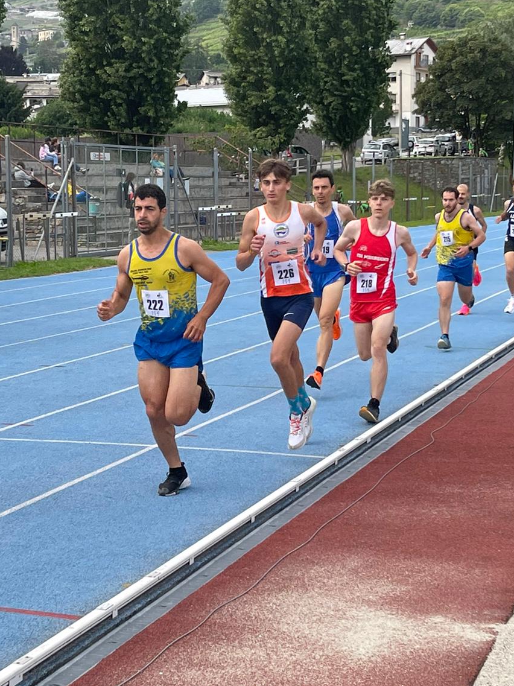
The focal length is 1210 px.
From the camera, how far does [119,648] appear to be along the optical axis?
192 inches

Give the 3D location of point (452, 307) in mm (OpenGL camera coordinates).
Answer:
(2943, 536, -18301)

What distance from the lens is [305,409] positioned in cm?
881

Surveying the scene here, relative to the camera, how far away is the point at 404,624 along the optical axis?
16.7 feet

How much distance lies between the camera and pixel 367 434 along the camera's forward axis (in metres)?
8.98

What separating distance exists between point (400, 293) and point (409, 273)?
32.2ft

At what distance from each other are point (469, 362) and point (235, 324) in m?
4.59

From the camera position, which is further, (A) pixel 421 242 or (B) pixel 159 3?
(B) pixel 159 3

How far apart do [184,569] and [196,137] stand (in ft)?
133

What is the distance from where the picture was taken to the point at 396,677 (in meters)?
4.52

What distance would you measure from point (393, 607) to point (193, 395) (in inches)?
91.4

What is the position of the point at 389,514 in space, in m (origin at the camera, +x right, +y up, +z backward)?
(0.76, -0.99, -6.96)

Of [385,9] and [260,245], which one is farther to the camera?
[385,9]

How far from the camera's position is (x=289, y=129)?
187 ft

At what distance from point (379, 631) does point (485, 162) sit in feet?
202

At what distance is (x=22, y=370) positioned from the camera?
12674 millimetres

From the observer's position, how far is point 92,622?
5.05m

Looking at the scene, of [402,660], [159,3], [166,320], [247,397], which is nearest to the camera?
[402,660]

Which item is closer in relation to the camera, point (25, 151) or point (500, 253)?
point (500, 253)

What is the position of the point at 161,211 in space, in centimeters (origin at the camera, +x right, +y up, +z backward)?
(-57, 79, -720)

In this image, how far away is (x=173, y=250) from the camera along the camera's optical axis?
725 cm

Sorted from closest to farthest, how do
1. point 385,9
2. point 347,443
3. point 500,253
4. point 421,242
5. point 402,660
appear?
1. point 402,660
2. point 347,443
3. point 500,253
4. point 421,242
5. point 385,9

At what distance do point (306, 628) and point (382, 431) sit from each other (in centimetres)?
429
